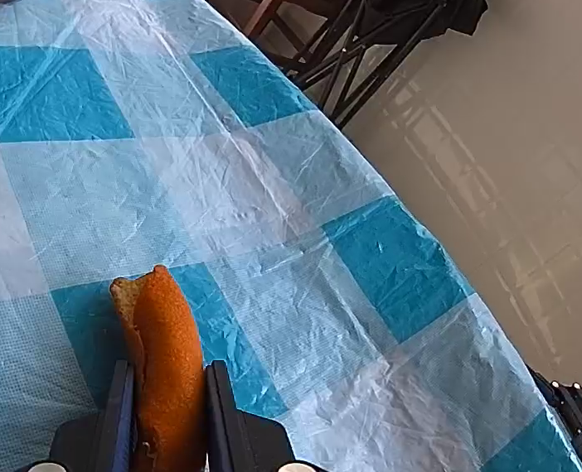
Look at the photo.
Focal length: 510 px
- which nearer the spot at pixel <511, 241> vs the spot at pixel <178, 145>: the spot at pixel <178, 145>
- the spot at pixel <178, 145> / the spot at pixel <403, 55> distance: 112.8 cm
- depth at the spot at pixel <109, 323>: 13.0 cm
